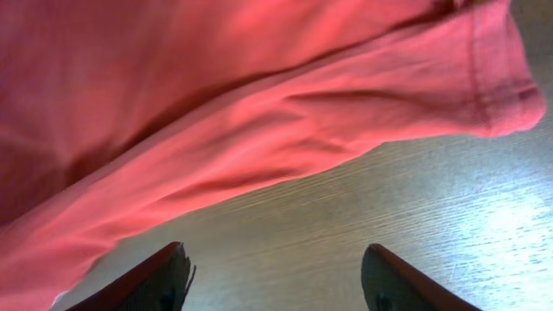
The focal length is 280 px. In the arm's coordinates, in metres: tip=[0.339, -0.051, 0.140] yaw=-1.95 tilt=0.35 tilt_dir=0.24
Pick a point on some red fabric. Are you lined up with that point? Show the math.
Red fabric: at (183, 102)
Where the gripper would land: (309, 172)
Offset right in the image ≈ -0.103 m
Offset up in the image ≈ 0.057 m
Image right, in the arm's axes = (cos(yaw), sin(yaw)) = (cos(-1.95), sin(-1.95)) = (-0.370, -0.929)
Image up, in the arm's axes = (-sin(yaw), cos(yaw)) = (0.929, -0.370)
Move = offset right * image right + offset up * image up = -0.103 * (-0.370, -0.929) + 0.057 * (0.929, -0.370) = (0.091, 0.075) m
Target = tip + move = (0.339, -0.051) + (0.091, 0.075) = (0.430, 0.024) m
Length of the move = sqrt(0.091^2 + 0.075^2) = 0.118 m
Lined up (within 0.02 m)? 0.118 >= 0.02, so no
